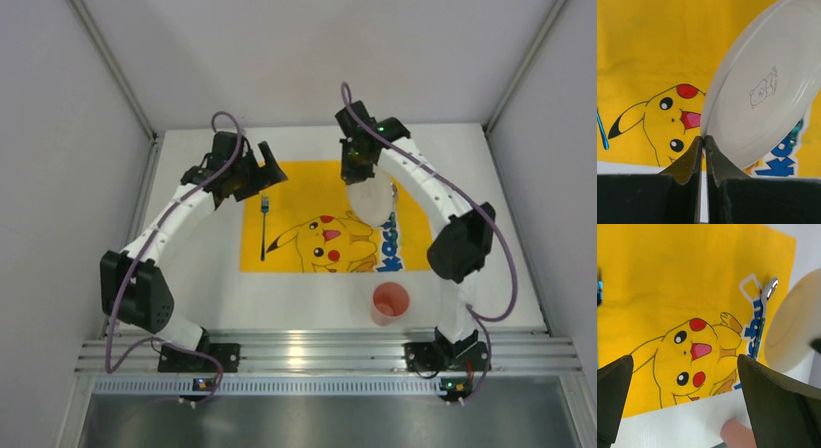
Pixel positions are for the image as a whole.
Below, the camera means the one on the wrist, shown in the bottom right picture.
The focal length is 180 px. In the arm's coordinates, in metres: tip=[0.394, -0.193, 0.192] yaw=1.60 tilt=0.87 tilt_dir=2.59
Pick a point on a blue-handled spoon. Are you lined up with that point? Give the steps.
Blue-handled spoon: at (761, 324)
Where the gripper would land if it went straight down: (627, 332)
Error right in the image ≈ 0.331 m
Error up in the image ≈ -0.009 m (as if seen from straight overhead; perspective puts the point's pixel above the landing spot)
Image right, in the arm's axes = (cos(yaw), sin(yaw)) = (cos(1.60), sin(1.60)) = (-0.029, 1.000)
Image up, in the arm's axes = (-sin(yaw), cos(yaw)) = (-1.000, -0.029)
Move = error right × image right + error up × image up = 0.331 × (-0.029, 1.000) + (-0.009) × (-1.000, -0.029) = (-0.001, 0.331) m
New position = tip + move = (0.394, -0.193) + (-0.001, 0.331) = (0.393, 0.138) m
Distance to move = √((-0.001)² + 0.331²) = 0.331 m
Lined up (within 0.02 m)? 0.331 ≥ 0.02, so no
